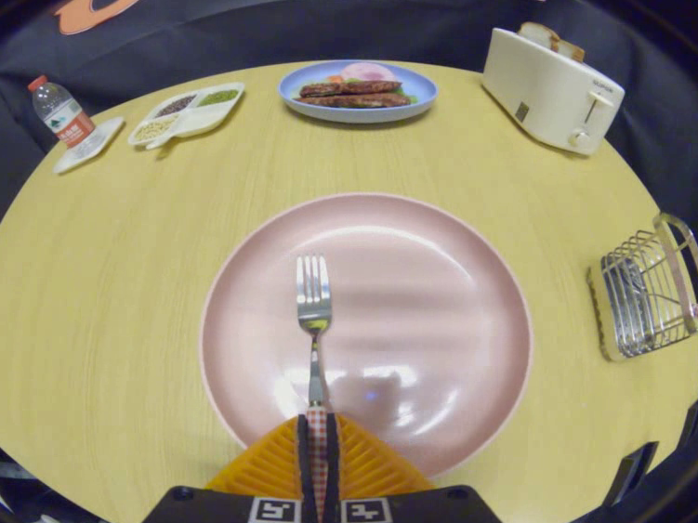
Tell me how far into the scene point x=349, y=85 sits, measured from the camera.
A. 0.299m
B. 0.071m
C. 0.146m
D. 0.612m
A
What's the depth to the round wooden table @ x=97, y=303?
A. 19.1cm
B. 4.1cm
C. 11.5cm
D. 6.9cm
A
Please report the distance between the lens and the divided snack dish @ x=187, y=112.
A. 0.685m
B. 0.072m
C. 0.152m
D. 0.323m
D
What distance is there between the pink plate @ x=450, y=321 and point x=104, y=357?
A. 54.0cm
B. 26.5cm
B
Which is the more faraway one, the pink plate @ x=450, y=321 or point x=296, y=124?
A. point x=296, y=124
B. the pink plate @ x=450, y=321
A
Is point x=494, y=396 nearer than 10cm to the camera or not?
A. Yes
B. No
B
